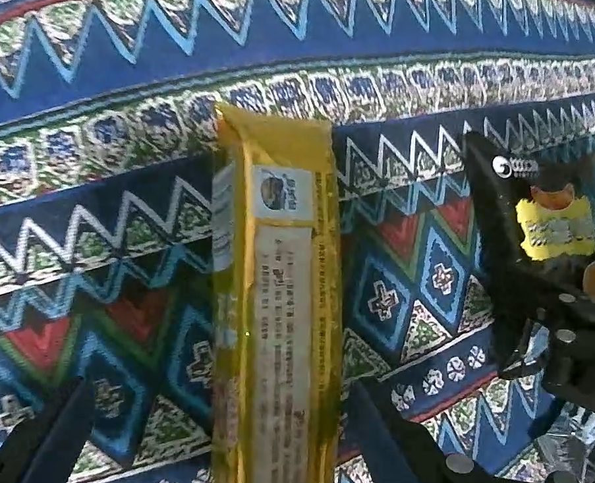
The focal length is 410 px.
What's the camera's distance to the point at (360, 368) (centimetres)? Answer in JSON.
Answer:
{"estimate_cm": 15.1}
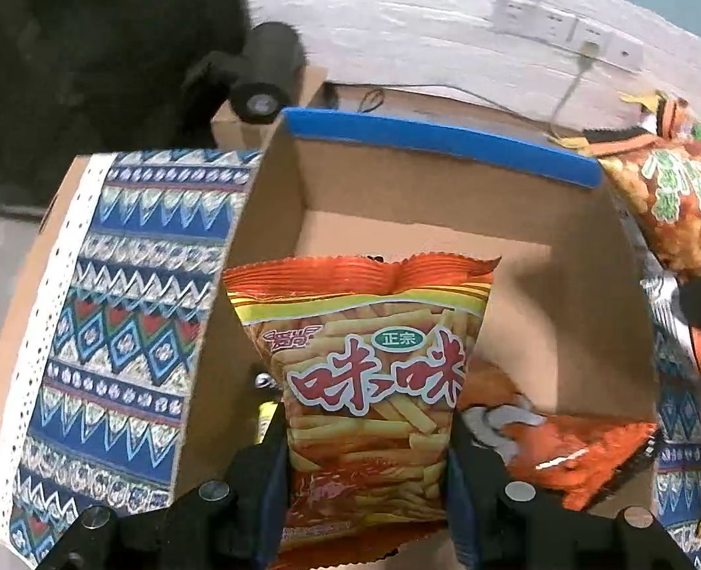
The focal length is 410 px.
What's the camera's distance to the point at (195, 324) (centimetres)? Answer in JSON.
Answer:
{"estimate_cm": 30.8}
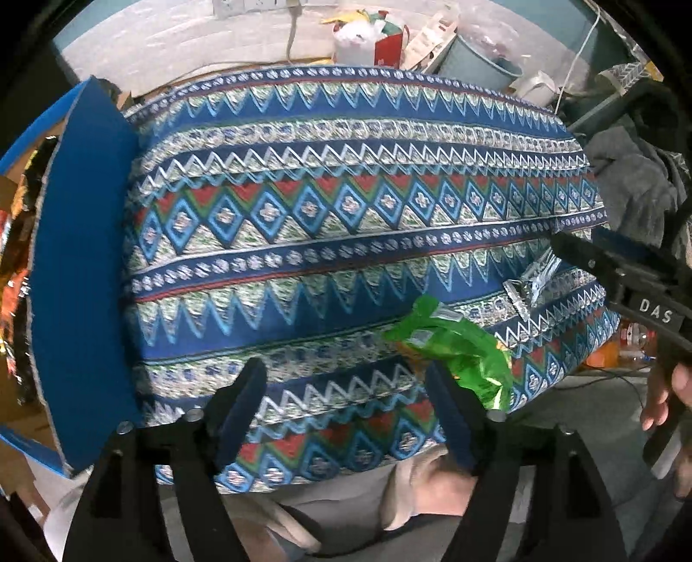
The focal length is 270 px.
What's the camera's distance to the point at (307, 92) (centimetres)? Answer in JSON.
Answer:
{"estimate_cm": 21.7}
